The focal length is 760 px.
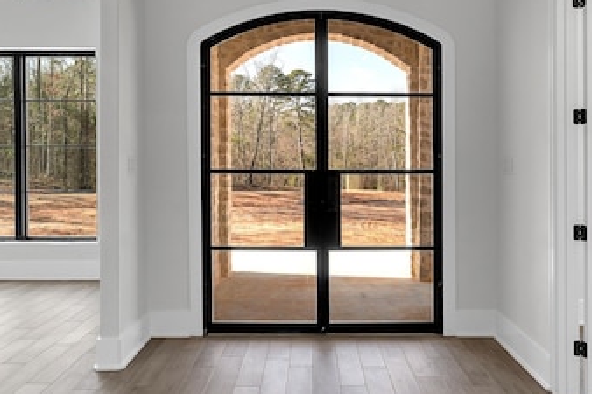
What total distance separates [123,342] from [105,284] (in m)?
0.38

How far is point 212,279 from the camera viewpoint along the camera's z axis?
5.53 metres

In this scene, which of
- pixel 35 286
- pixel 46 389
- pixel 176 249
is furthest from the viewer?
pixel 35 286

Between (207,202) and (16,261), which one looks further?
(16,261)

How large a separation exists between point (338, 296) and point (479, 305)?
1.01 meters

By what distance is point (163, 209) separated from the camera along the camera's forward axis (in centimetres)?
545

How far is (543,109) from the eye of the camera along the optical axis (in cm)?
434

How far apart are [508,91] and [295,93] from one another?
1497mm

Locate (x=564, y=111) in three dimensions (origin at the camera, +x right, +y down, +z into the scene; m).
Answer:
(1.44, -0.46, 4.10)

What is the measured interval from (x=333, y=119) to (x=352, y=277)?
116 centimetres

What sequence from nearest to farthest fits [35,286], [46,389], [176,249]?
[46,389] → [176,249] → [35,286]

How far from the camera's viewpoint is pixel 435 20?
5.49m

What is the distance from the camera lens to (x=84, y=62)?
25.4 feet

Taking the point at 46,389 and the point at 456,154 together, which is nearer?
the point at 46,389

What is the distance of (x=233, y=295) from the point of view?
18.3 ft

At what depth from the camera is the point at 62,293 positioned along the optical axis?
7.02 m

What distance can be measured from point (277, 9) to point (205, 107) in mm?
878

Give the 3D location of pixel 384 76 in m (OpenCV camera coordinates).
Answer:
(0.65, -0.89, 5.56)

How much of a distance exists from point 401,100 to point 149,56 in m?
1.86

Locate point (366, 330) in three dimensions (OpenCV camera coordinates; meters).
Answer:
(0.51, 0.96, 5.59)

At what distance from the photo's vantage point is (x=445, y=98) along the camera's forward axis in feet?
18.0

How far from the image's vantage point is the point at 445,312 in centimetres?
554

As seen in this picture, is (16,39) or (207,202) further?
(16,39)
